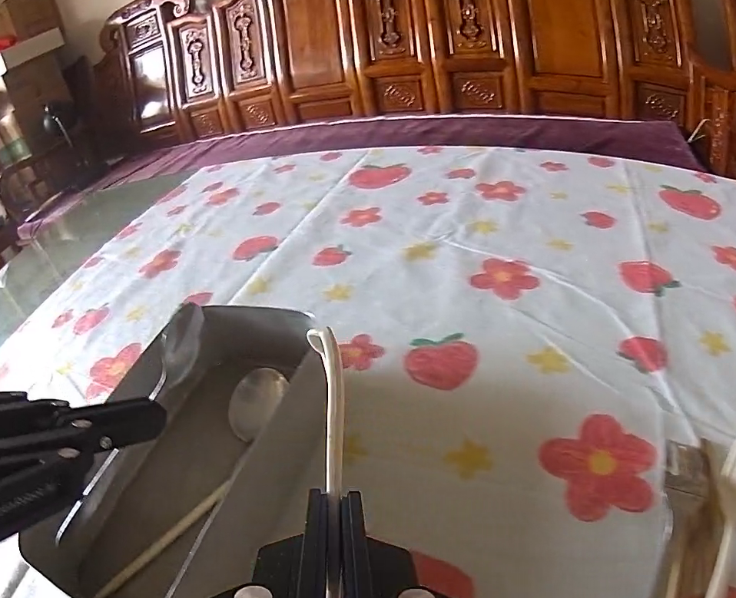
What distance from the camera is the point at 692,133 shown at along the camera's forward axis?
35.44 inches

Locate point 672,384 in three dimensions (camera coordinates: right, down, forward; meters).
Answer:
(0.198, 0.045, 0.258)

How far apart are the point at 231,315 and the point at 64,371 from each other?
22.2cm

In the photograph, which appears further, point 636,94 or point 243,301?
point 636,94

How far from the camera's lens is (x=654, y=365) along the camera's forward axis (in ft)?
0.895

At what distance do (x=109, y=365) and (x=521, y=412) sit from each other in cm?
34.7

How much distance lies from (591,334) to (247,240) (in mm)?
367

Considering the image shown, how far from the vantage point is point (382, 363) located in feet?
1.046

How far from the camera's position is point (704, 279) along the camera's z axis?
33.4 cm

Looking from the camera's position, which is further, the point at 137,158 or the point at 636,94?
the point at 137,158

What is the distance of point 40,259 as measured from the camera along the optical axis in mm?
693

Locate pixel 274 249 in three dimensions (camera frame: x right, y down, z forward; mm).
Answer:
(-95, -52, 482)

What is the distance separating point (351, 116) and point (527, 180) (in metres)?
0.932

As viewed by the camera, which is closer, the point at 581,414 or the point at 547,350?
the point at 581,414

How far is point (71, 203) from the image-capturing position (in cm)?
135.3

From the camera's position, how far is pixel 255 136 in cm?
136.8

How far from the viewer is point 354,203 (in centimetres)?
53.8

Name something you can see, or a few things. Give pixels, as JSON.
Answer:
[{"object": "cream plastic spoon", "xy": [333, 402]}]
